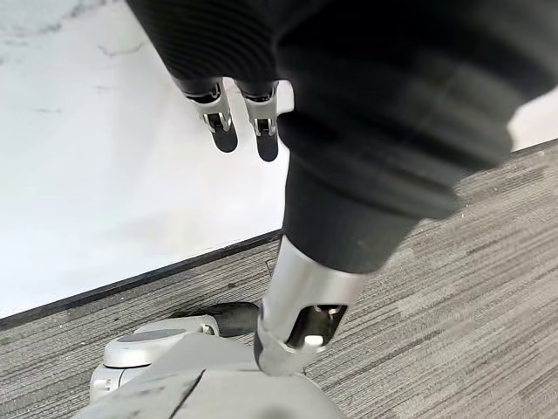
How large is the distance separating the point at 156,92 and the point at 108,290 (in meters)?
0.46

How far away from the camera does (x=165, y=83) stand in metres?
0.19

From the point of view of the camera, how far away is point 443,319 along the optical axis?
2.103 feet

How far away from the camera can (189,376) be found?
145mm

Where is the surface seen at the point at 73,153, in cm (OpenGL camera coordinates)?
(-16.8, 5.7, -21.8)

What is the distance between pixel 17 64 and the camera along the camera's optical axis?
0.15 metres

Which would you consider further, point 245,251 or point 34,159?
point 245,251

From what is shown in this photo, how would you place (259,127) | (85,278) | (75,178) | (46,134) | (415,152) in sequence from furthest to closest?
(85,278) > (75,178) > (46,134) > (259,127) > (415,152)

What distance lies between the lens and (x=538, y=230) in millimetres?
751

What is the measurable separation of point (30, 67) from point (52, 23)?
0.03m

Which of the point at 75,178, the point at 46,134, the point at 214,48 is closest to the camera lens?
the point at 214,48

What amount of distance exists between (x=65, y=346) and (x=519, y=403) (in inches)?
38.34

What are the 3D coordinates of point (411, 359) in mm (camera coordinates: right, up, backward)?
(280, -298, -606)

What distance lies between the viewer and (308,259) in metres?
0.07

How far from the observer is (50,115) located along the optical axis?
18.1 cm

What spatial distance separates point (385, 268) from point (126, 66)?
614mm

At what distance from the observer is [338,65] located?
5.1 centimetres

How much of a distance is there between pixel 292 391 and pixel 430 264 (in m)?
0.65

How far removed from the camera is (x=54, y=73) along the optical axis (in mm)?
158

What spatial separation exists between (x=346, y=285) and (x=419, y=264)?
66.8cm

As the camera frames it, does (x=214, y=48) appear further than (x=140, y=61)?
No

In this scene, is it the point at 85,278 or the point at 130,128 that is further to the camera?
the point at 85,278

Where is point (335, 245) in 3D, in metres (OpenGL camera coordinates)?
(0.013, -0.005, -0.070)
